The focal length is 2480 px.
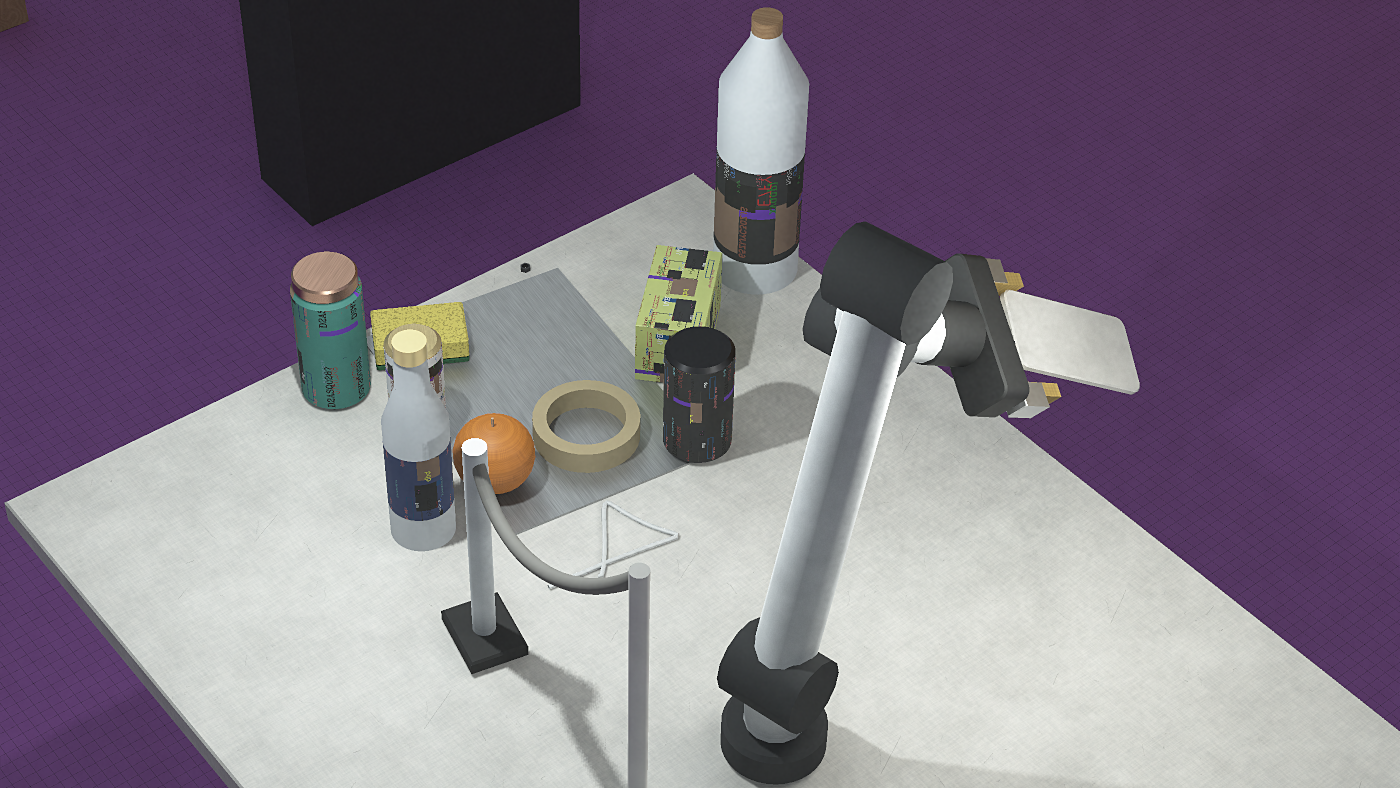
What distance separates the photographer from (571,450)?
2331 mm

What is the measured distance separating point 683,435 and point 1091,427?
56.88 inches

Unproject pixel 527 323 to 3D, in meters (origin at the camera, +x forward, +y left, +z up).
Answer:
(2.496, 0.173, 0.071)

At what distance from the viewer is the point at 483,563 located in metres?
2.113

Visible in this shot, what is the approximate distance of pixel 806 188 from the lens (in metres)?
4.045

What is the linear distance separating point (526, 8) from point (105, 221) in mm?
750

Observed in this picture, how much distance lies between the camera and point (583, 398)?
2400 millimetres

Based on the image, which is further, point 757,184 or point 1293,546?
point 1293,546

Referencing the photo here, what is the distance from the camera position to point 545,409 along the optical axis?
2.370m

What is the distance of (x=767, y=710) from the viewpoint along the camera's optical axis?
202.5 centimetres

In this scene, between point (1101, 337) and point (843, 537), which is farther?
point (1101, 337)

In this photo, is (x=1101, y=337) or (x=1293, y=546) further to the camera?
(x=1293, y=546)

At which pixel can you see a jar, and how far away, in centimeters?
(330, 330), 232.6 centimeters

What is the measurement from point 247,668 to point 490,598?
0.729ft

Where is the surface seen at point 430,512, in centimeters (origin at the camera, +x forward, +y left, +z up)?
(223.6, 24.3, -10.7)

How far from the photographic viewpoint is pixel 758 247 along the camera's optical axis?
8.195 ft

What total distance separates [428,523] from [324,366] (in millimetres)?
213

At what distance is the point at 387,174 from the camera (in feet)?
13.071
